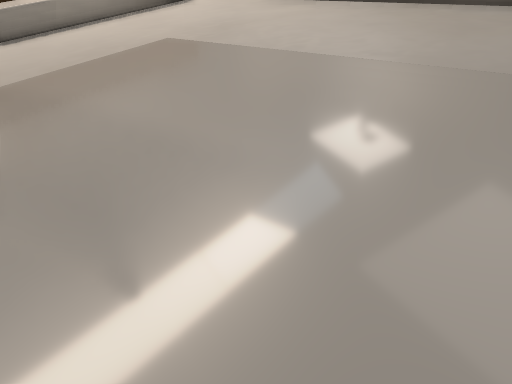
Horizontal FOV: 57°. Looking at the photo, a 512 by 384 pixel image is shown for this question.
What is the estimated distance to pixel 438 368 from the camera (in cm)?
12.9

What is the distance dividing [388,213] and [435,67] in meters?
0.218

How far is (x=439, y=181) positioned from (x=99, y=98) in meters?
0.265

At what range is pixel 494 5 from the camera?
696mm

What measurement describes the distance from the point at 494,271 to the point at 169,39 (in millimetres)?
469

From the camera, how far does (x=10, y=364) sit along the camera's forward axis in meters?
0.143

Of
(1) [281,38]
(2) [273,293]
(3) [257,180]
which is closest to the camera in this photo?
(2) [273,293]

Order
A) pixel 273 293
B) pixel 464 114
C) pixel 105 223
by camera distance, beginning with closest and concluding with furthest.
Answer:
pixel 273 293, pixel 105 223, pixel 464 114

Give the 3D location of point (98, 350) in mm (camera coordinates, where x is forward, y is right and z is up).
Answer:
(145, -48, -49)

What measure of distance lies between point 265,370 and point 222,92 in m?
0.258

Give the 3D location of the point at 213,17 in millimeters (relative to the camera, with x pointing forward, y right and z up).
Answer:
(796, -72, 294)

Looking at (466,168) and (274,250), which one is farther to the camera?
(466,168)

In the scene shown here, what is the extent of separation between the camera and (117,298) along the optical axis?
0.540 ft

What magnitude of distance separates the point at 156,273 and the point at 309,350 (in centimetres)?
6.6

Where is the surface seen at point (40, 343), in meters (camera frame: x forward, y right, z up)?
(0.149, -0.068, -0.048)

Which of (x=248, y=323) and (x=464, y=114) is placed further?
(x=464, y=114)

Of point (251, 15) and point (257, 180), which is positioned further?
point (251, 15)

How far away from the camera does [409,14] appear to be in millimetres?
683

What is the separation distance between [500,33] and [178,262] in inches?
20.57

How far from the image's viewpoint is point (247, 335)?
145 millimetres

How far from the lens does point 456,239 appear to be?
0.584ft

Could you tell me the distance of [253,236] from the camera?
19.0 cm

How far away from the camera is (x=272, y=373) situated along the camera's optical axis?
0.132 metres
